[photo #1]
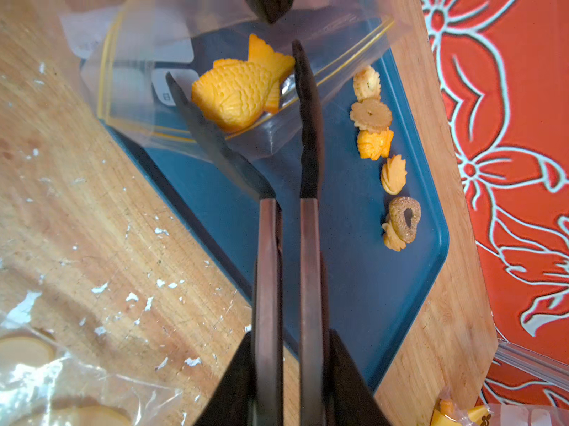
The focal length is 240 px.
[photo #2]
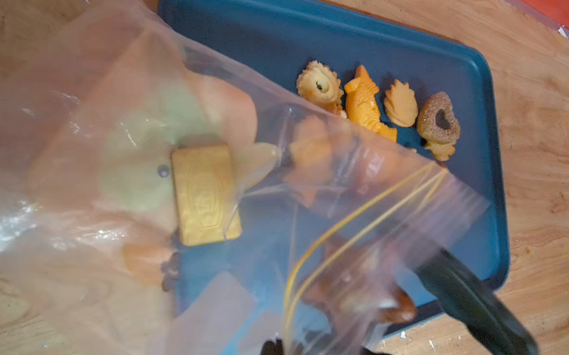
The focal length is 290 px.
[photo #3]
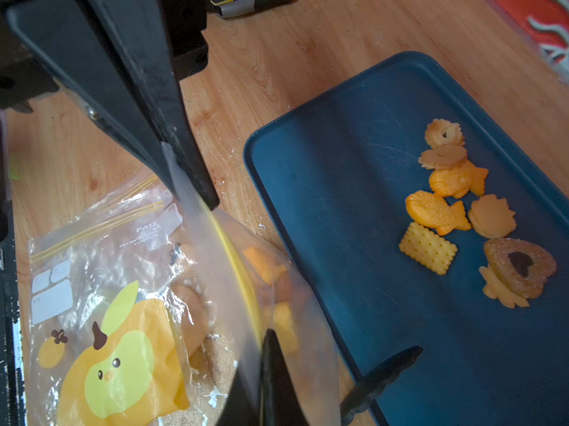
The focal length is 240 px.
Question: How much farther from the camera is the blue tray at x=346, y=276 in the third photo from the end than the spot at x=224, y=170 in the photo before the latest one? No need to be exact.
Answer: 62 mm

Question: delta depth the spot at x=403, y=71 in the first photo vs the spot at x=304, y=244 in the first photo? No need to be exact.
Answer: 210 mm

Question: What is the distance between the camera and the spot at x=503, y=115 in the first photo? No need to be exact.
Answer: 342 mm

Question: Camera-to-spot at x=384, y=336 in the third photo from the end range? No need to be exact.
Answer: 300 mm

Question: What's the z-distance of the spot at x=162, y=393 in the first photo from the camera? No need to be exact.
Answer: 171 mm

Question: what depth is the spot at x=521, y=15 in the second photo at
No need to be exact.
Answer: 449 mm

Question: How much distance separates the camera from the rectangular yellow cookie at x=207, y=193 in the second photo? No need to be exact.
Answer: 189 mm

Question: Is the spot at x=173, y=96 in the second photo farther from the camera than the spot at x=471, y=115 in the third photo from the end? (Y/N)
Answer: N

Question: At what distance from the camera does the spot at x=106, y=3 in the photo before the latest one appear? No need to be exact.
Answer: 184 mm

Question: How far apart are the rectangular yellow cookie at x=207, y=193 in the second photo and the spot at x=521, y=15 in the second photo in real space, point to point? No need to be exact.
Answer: 544 mm

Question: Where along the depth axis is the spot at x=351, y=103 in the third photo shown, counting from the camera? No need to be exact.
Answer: 315 mm

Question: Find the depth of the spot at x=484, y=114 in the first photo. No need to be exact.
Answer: 357 mm

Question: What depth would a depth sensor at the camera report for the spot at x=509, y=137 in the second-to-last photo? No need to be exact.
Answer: 399 mm

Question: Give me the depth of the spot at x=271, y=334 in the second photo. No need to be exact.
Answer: 186 mm

